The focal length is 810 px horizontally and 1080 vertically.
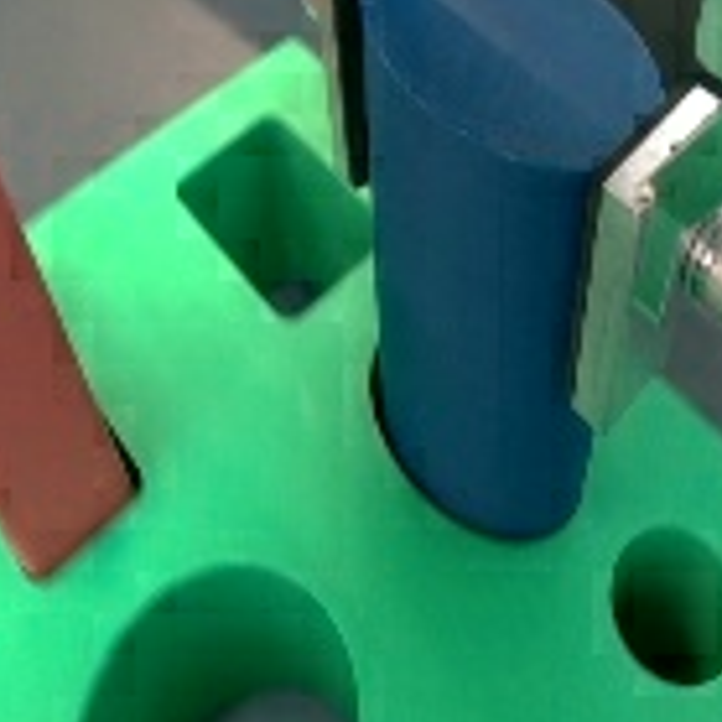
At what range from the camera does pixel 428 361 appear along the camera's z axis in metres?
0.151

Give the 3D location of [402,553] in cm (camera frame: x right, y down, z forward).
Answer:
(0.9, 3.1, 17.2)

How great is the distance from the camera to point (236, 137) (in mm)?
232

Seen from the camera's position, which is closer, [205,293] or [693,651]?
[693,651]

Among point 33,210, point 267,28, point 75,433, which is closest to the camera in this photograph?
point 75,433

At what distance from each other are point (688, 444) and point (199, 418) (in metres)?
0.112

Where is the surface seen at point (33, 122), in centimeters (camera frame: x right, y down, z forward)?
(-12.2, -6.7, 32.2)

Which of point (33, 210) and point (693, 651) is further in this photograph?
point (33, 210)

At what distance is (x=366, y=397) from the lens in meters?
0.189

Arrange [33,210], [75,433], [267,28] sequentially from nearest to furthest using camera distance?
1. [75,433]
2. [33,210]
3. [267,28]

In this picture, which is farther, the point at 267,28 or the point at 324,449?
the point at 267,28

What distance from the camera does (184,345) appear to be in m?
0.200

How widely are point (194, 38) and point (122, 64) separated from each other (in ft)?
0.096

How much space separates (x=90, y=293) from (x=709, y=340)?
0.181 metres

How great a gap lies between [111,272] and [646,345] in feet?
0.455

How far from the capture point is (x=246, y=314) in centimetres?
20.3

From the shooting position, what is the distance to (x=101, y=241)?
21.7 cm

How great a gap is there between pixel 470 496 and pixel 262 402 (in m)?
0.053

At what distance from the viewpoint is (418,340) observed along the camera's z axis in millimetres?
151

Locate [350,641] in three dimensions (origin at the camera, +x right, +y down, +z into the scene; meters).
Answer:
(-0.002, 0.042, 0.163)

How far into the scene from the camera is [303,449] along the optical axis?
18.4 centimetres

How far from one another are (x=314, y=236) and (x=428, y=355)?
0.338 ft

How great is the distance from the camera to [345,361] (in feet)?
0.639
